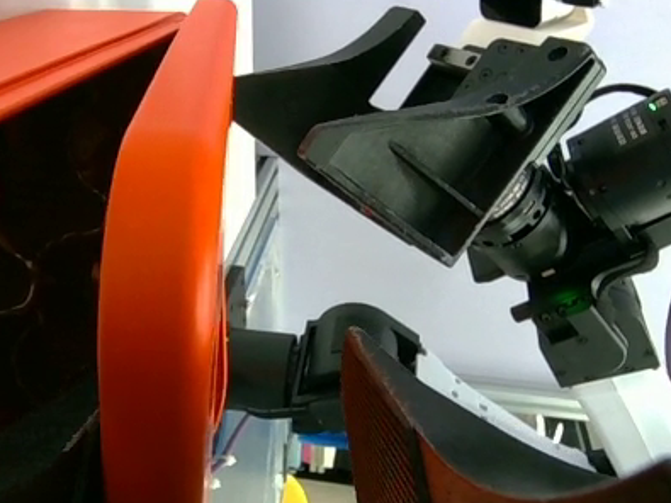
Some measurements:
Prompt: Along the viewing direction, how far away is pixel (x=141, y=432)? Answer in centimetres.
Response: 7.3cm

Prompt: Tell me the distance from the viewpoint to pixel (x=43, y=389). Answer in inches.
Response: 6.8in

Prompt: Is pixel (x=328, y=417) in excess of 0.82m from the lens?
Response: no

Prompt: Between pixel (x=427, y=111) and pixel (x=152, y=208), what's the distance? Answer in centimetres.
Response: 20.0cm

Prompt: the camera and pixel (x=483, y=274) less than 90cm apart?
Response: yes

